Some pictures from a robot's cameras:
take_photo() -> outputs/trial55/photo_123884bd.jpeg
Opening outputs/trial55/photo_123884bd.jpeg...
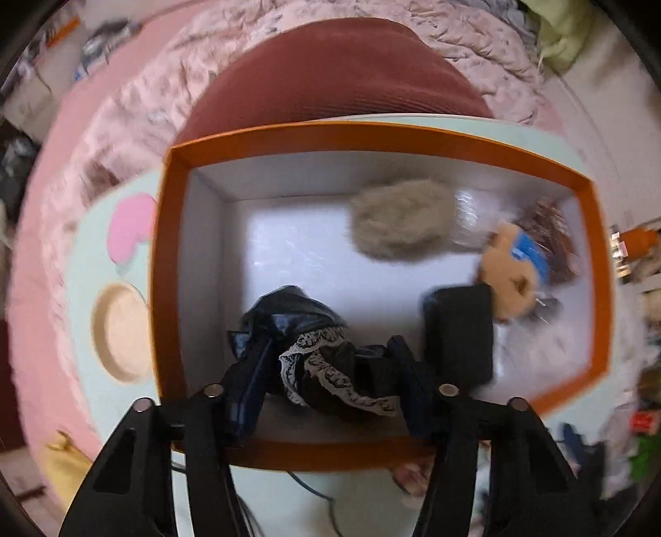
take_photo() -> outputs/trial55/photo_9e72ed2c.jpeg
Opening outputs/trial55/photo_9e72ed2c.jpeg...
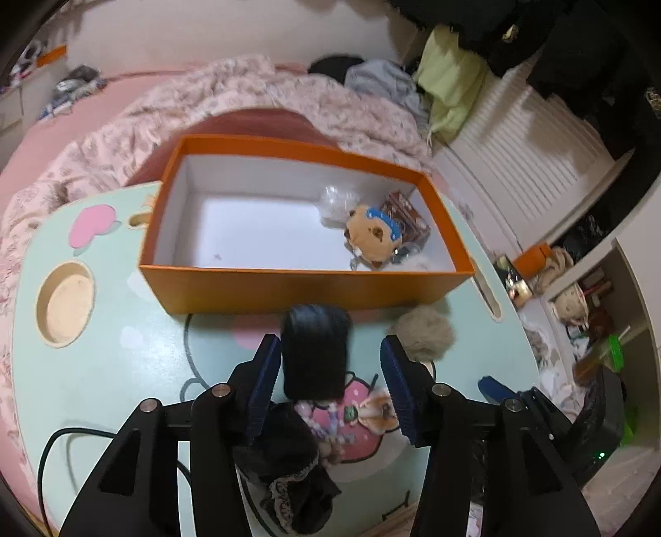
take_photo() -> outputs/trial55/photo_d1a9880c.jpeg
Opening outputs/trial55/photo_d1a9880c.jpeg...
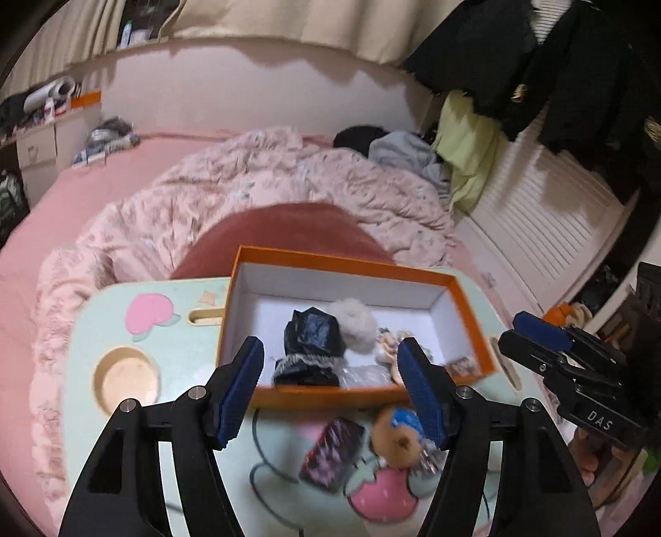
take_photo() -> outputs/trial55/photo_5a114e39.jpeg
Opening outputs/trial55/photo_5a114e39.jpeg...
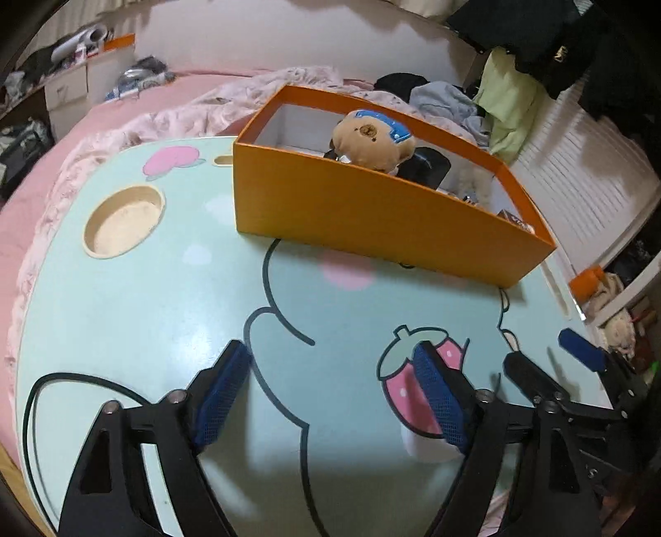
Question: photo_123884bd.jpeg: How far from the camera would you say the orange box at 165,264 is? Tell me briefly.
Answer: Depth: 4.1 inches.

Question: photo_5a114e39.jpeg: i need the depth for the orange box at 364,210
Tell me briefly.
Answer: Close to 5.1 inches.

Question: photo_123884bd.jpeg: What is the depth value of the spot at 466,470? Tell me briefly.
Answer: 1.7 inches or so.

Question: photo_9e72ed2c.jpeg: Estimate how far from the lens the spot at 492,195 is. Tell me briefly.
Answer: About 27.6 inches from the camera.

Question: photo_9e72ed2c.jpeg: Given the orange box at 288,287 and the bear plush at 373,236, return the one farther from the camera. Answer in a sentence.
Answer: The bear plush is deeper.

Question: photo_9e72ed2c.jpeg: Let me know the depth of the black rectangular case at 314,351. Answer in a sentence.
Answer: I'd say 6.0 inches.

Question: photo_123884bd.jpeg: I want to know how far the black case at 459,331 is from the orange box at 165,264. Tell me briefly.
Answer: Roughly 6.4 inches in a straight line.

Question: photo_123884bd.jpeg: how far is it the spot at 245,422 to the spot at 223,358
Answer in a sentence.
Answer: The distance is about 4.1 inches.

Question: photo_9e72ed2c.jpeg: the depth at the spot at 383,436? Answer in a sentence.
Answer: That's 6.8 inches.

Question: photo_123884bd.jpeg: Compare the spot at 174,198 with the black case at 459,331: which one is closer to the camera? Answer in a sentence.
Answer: The nearer one is the spot at 174,198.

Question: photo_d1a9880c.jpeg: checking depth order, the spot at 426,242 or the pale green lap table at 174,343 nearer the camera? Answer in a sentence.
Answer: The pale green lap table at 174,343 is nearer the lens.

